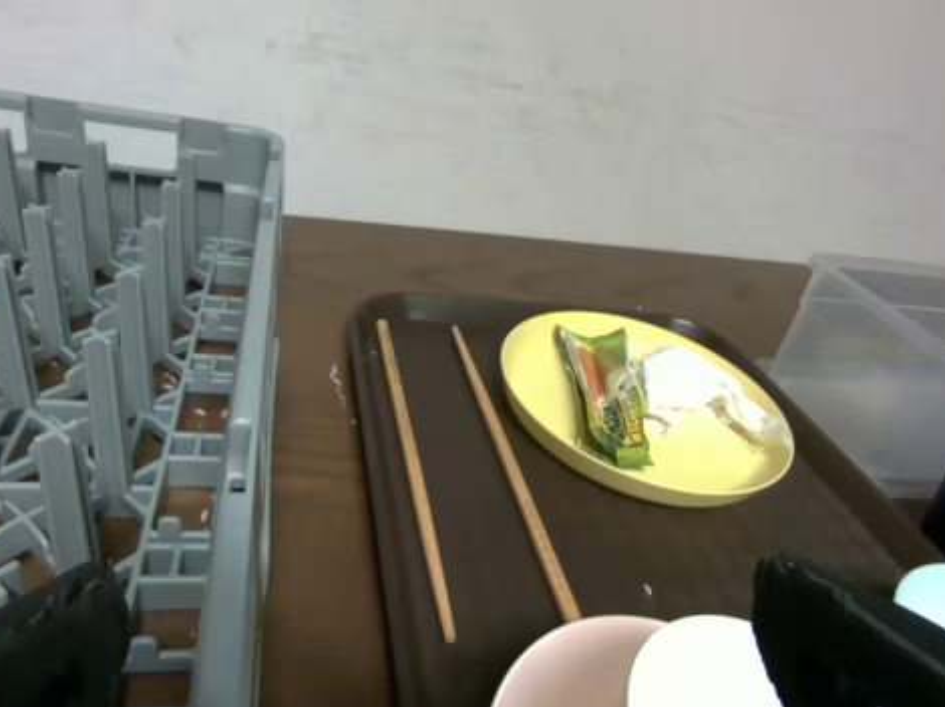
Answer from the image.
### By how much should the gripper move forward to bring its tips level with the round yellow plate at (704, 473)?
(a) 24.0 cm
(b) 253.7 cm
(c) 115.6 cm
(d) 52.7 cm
a

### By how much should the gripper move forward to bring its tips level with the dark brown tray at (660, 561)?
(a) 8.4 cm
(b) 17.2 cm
b

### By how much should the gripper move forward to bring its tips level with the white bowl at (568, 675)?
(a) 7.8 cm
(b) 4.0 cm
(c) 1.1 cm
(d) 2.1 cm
a

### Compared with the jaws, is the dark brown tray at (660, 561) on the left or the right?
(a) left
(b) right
b

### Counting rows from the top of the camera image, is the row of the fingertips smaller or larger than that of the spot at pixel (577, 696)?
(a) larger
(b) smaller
b

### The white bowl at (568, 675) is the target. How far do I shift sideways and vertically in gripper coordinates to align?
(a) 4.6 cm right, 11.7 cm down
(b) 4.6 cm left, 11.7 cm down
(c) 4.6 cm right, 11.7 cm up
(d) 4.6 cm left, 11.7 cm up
a

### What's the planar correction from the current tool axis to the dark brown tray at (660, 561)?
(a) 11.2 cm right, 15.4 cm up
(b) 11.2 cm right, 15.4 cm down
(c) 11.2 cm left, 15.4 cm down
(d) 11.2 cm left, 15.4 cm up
b

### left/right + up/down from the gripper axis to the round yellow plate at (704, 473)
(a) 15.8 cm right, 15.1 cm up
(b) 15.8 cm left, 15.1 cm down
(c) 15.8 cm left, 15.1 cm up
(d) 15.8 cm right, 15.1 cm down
d

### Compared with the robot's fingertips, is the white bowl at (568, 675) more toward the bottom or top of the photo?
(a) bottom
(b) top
a

